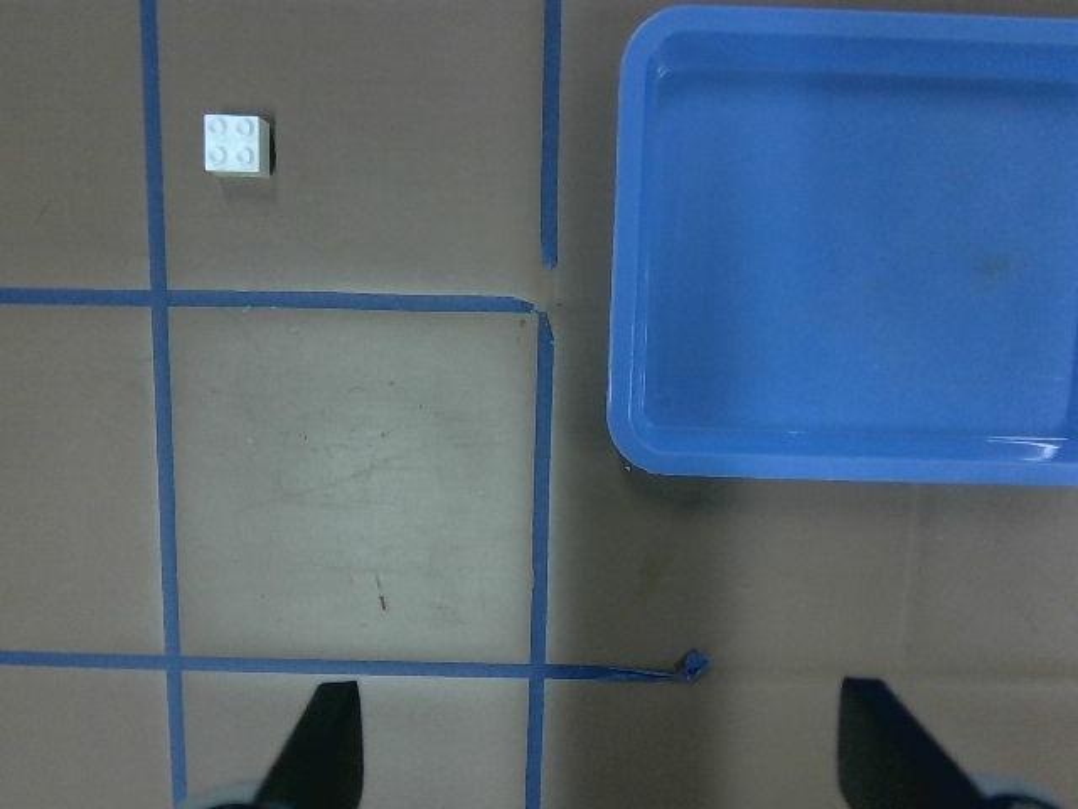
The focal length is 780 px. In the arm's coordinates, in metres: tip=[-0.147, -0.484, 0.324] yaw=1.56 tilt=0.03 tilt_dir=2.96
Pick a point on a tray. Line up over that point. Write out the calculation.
Tray: at (844, 304)
Spot straight below the gripper: (564, 451)
Offset right in the picture: about 0.174 m
Offset up in the picture: about 0.090 m
Picture right, in the arm's axes = (cos(yaw), sin(yaw)) = (cos(1.56), sin(1.56)) = (0.011, 1.000)
Picture up, in the arm's axes = (-sin(yaw), cos(yaw)) = (-1.000, 0.011)
Move = offset right * picture right + offset up * picture up = 0.174 * (0.011, 1.000) + 0.090 * (-1.000, 0.011) = (-0.088, 0.175) m
New position = tip + move = (-0.147, -0.484) + (-0.088, 0.175) = (-0.235, -0.309) m
Length of the move = sqrt((-0.088)^2 + 0.175^2) = 0.196 m
Lined up already (within 0.02 m)? 0.196 >= 0.02, so no
